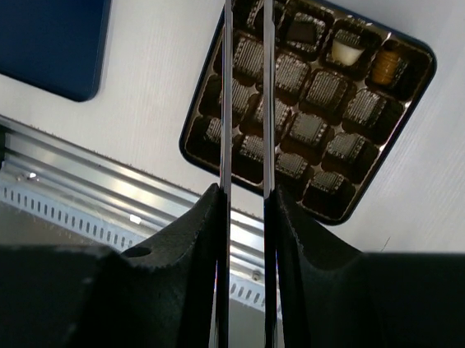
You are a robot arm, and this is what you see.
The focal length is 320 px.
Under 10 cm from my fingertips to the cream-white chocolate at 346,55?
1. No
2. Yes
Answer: 1
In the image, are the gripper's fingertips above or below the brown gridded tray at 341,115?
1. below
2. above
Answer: 1
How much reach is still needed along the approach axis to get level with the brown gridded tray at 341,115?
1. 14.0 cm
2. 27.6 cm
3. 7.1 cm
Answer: 1
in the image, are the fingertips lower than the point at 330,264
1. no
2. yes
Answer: 1
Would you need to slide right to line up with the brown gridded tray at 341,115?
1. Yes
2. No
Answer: 1
